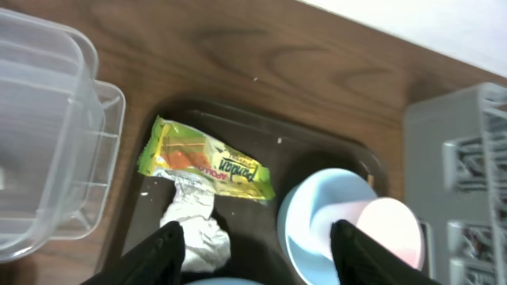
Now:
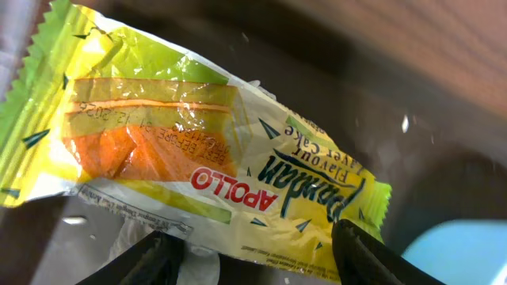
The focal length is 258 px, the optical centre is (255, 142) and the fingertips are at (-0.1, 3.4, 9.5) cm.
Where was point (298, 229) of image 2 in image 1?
[238, 185]
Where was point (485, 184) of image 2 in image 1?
[327, 164]
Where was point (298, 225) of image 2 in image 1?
[237, 183]
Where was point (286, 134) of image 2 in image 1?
[225, 150]
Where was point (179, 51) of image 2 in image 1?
[188, 127]
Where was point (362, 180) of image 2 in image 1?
[256, 165]
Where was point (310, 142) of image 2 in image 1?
[234, 153]
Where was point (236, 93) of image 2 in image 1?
[206, 139]
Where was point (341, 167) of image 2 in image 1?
[247, 161]
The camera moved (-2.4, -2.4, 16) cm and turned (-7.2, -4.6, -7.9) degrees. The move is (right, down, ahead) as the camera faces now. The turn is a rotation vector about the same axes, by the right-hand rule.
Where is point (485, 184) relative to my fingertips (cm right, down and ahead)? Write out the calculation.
In image 1: (327, 164)
Lens distortion: small
Without the rotation = (327, 164) rotated by (7.2, 4.6, 7.9) degrees = (348, 143)
Disparity in x = 348 - 485 = -137 px
Pixels from centre = 348 - 255 = 93 px
Depth = (focal length × move right - pixels from centre × move ahead) / disparity = (258 × (-2.4) - 93 × 16) / (-137) = (-619.2 - 1488) / (-137) = -2107.2 / (-137) = 15.4 cm
Right of the camera ≈ 13.9 cm
Down from the camera ≈ 2.5 cm
From the fingertips = (right, down, depth) - fingertips = (13.9, 2.5, 15.4) - (-0.1, 3.4, 9.5) = (14.0, -0.9, 5.9) cm
Is that point where the fingertips would close? no
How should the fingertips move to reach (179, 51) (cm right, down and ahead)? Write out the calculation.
In image 1: (188, 127)
Lens distortion: small
Without the rotation = (188, 127) rotated by (7.2, 4.6, 7.9) degrees = (214, 87)
Disparity in y = 87 - 51 = 36 px
Pixels from centre = 87 - 142 = -55 px
Depth = (focal length × move down - pixels from centre × move ahead) / disparity = (258 × (-2.4) - (-55) × 16) / 36 = (-619.2 - (-880)) / 36 = 260.8 / 36 = 7.2 cm
Right of the camera = (x - centre x) × depth / focal length = (179 - 255) × 7.2 / 258 = -2.1 cm
Down from the camera = (y - centre y) × depth / focal length = (51 - 142) × 7.2 / 258 = -2.5 cm
From the fingertips = (right, down, depth) - fingertips = (-2.1, -2.5, 7.2) - (-0.1, 3.4, 9.5) = (-2.0, -5.9, -2.3) cm
Is that point where the fingertips would close? no
